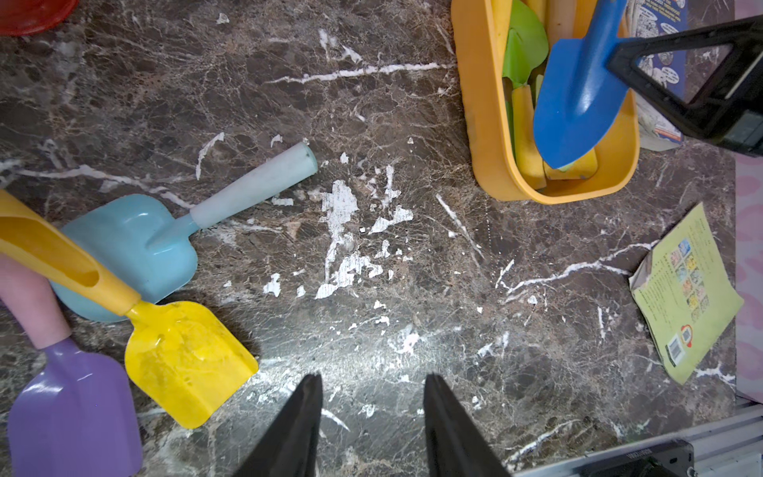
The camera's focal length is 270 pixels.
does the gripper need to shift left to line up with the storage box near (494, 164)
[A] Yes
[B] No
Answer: B
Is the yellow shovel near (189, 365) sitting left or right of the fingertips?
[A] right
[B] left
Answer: B
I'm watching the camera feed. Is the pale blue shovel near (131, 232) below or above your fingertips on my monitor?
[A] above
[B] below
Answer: A
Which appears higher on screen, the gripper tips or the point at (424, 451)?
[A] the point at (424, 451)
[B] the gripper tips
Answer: B
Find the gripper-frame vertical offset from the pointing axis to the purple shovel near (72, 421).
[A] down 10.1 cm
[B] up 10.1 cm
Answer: A
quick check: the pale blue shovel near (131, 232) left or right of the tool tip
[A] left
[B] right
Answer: A
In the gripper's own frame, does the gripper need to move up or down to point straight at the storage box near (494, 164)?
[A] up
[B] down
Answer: A
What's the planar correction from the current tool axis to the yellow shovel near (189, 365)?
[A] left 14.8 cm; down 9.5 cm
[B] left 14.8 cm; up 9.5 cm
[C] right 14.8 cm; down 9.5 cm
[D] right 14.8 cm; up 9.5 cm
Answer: A
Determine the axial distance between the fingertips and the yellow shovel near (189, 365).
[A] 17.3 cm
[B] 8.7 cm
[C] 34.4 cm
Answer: B
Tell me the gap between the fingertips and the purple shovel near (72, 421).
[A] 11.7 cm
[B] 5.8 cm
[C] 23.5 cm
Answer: C
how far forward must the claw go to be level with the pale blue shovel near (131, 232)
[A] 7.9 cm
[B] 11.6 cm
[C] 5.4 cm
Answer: B
